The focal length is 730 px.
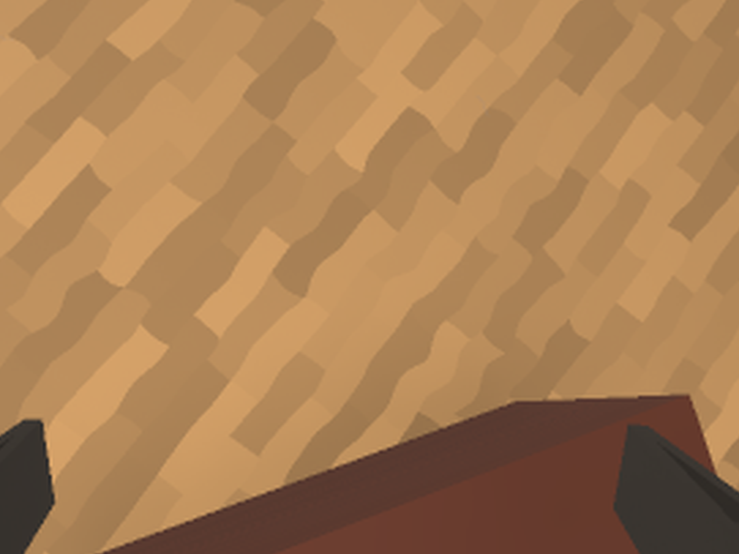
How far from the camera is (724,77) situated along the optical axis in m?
0.224

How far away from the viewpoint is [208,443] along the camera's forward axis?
0.169 metres

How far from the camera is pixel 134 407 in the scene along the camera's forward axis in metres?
0.166

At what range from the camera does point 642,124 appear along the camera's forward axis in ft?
0.704

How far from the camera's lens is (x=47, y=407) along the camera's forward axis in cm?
16.1
